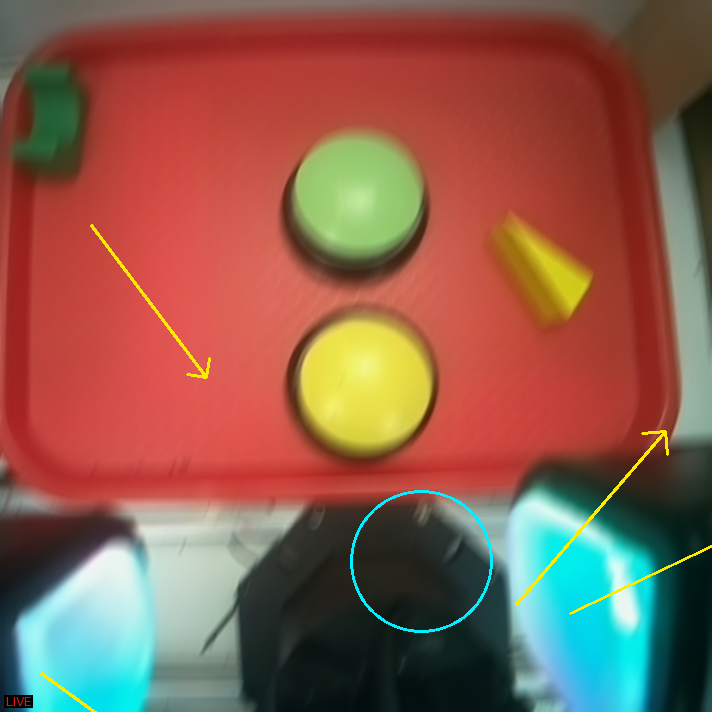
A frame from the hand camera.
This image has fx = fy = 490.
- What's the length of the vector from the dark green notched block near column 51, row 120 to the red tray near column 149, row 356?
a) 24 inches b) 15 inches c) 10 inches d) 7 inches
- d
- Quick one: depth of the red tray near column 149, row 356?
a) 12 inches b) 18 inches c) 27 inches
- a
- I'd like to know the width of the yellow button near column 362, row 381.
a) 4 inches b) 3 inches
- b
